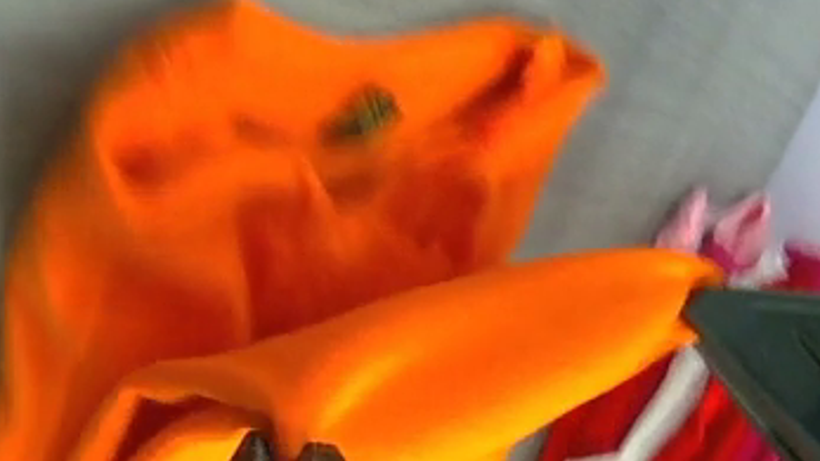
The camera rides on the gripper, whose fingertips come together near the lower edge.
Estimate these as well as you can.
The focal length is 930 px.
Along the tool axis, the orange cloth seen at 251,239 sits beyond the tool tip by 76 millimeters.
